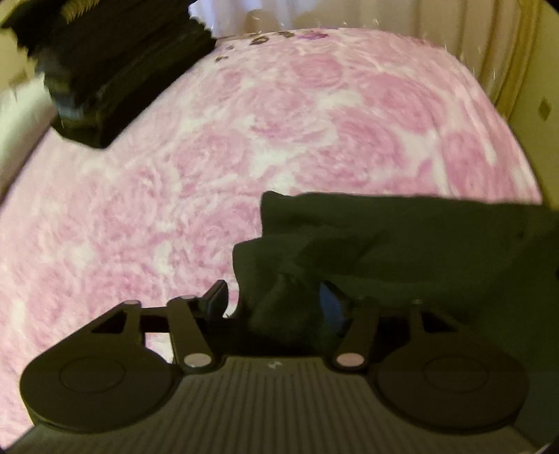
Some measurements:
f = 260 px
A string stretched from point 160,85 to point 131,133 would measure 12 cm.
Straight-line distance, point 197,313 to point 115,261: 20 cm.
The 3D distance between point 420,354 and point 365,131 comes to 26 cm.
Of point 115,261 and point 131,133, the lower depth value goes to point 115,261.
The distance from the camera to point 420,354 is 6 cm.
